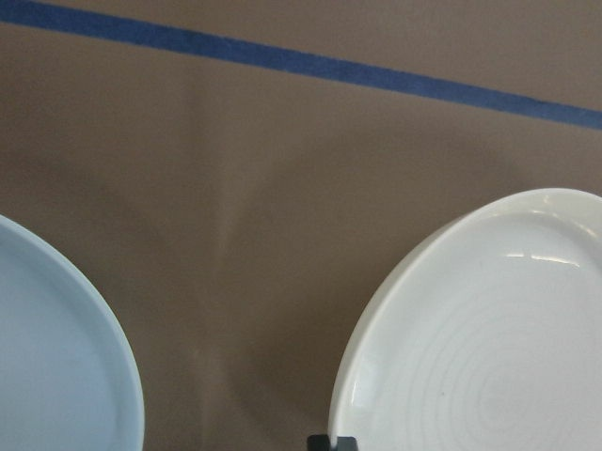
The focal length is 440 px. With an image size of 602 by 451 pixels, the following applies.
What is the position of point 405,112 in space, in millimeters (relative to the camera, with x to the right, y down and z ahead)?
(47, -54, 197)

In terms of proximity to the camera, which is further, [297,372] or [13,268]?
[297,372]

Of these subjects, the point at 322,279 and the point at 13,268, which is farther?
the point at 322,279

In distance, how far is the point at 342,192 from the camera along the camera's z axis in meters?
0.195

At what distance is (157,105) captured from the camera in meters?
0.175

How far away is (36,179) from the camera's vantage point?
0.167 metres

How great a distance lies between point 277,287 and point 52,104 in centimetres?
11.3

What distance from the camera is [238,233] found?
0.611ft

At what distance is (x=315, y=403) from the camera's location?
0.202 meters

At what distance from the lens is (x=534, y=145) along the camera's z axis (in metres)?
0.215

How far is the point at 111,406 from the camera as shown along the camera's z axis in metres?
0.174

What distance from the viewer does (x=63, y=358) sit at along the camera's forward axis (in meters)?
0.169

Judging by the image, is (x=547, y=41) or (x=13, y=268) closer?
(x=13, y=268)

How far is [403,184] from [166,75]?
0.110 metres

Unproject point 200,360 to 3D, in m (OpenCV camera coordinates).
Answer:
(-0.042, 0.054, 0.188)

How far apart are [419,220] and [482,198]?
0.034 m

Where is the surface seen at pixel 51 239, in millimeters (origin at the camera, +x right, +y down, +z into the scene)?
(-96, 2, 171)

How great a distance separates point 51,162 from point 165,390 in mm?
102

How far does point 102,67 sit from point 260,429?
16.4 cm

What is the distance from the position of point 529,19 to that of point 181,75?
0.534 ft

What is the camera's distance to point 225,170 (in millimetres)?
182
